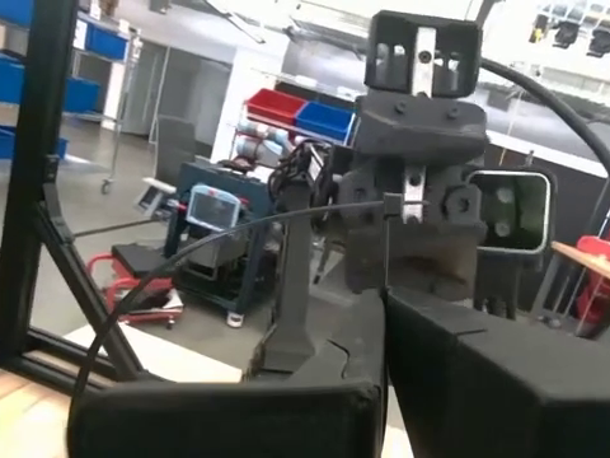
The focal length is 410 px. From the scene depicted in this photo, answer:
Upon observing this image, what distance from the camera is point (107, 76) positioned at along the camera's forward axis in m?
4.385

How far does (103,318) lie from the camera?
0.531 meters

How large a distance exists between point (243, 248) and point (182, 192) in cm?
58.7

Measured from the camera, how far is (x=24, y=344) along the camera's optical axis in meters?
0.585

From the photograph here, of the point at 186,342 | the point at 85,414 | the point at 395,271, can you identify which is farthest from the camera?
the point at 186,342

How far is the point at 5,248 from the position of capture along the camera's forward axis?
0.541 m

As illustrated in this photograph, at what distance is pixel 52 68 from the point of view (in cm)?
49.5

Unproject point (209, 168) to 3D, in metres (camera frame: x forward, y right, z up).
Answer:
(2.439, -0.548, 0.349)

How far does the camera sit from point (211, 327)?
244.5 centimetres

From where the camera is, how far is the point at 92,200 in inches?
157.20

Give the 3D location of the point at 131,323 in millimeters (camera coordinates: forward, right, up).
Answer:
(2230, -901, -496)

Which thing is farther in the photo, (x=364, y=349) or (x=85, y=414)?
(x=364, y=349)

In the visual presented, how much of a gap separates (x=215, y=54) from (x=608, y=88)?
4.165 meters

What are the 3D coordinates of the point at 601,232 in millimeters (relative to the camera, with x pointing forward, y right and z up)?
(3754, 2914, -30)

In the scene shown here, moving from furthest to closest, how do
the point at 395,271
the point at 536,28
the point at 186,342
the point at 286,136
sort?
the point at 536,28 → the point at 286,136 → the point at 186,342 → the point at 395,271

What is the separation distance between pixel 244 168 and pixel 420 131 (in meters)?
2.327

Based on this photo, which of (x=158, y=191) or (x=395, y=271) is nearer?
(x=395, y=271)

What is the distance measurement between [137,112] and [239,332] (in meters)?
3.609

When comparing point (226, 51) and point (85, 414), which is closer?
point (85, 414)

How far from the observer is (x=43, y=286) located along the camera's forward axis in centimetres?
231.4

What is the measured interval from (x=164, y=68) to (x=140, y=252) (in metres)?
3.251

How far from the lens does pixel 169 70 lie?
4882 mm

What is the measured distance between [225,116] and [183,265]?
256.0 cm
